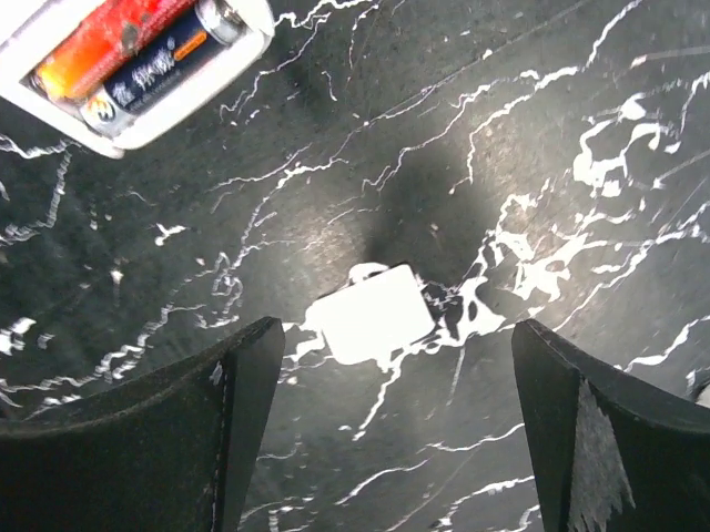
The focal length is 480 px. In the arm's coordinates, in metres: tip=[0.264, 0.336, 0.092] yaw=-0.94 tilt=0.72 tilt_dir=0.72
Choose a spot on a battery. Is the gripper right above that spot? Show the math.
Battery: at (205, 30)
Where the gripper would land: (413, 284)
Error right in the image: about -0.034 m
Error up in the image: about 0.076 m
Image right, in the arm's axes = (cos(yaw), sin(yaw)) = (cos(-0.94), sin(-0.94)) = (0.590, -0.808)
Image up, in the arm's axes = (-sin(yaw), cos(yaw)) = (0.808, 0.590)
Move = error right * image right + error up * image up = -0.034 * (0.590, -0.808) + 0.076 * (0.808, 0.590) = (0.041, 0.072) m
Goal = tip + move = (0.264, 0.336) + (0.041, 0.072) = (0.305, 0.408) m
Distance to move = sqrt(0.041^2 + 0.072^2) = 0.083 m
Lined up (within 0.02 m)? 0.083 >= 0.02, so no
